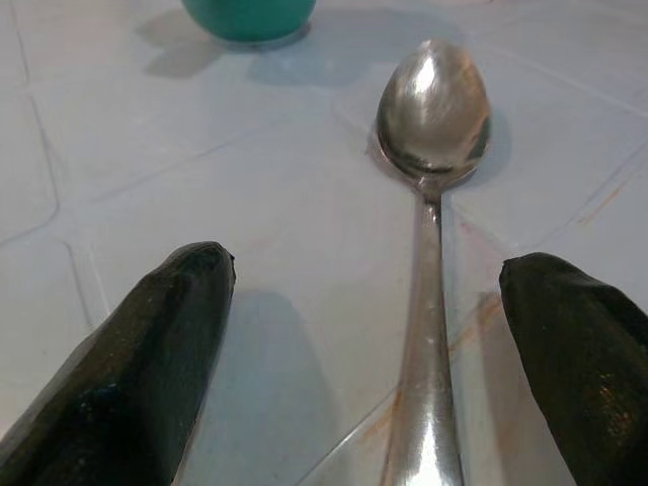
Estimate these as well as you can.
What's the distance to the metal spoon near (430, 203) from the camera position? 13.4 centimetres.
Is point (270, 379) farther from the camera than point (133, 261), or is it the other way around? Point (133, 261).
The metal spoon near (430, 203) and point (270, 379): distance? 7.6 centimetres.
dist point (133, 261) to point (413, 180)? 9.2 centimetres.
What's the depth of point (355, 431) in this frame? 8.7 centimetres.
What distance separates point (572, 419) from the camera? 6.9 centimetres.
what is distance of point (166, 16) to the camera 23.7 centimetres.
